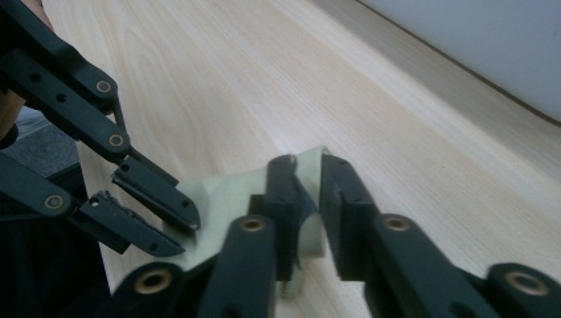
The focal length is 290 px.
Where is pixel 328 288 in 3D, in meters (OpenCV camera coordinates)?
(0.022, 0.059, 0.130)

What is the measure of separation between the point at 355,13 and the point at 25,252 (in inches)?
13.77

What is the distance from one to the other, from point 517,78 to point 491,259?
4.00 inches

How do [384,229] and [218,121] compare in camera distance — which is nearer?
[384,229]

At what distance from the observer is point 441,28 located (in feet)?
0.604

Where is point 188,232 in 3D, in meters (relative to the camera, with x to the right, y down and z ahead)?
(-0.035, 0.028, 0.110)

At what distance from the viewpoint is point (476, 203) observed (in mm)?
142

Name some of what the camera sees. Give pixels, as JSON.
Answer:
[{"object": "cloth", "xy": [226, 192]}]

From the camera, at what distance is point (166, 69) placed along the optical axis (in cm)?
22.9

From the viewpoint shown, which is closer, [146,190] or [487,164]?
[146,190]

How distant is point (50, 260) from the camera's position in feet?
0.820

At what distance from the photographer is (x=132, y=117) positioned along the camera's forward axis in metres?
0.204

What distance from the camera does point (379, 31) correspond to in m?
0.223

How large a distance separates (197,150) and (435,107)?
0.493 ft

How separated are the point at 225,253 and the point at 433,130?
0.154 metres

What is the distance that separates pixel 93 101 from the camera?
11.5 cm

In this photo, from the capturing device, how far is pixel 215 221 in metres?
0.108

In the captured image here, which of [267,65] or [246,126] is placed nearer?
[246,126]
